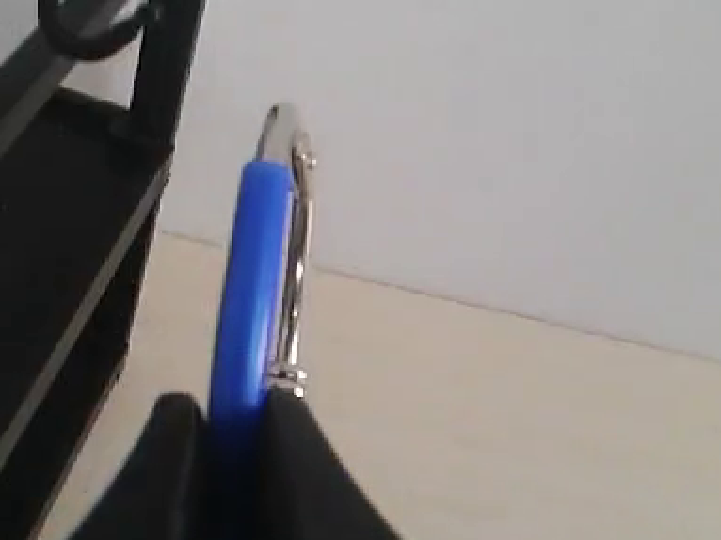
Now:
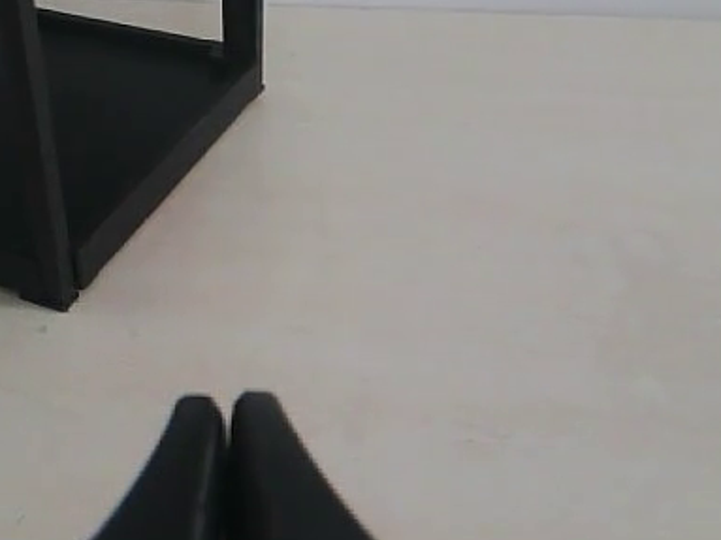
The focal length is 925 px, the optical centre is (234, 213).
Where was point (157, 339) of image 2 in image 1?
out of view
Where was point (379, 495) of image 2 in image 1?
out of view
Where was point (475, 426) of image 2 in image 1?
out of view
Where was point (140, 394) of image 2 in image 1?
out of view
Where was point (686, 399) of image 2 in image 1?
out of view
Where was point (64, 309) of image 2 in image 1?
out of view
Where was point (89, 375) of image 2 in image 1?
out of view
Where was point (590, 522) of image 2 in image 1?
out of view
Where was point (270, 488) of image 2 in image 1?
on the gripper
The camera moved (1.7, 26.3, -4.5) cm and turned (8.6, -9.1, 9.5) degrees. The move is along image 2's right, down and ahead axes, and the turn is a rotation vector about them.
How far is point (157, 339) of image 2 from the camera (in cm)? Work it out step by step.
In image 1: out of view, so can't triangulate
Estimated depth ≈ 38.8 cm
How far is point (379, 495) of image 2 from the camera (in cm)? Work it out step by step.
In image 1: out of view, so can't triangulate
Estimated depth ≈ 32.3 cm
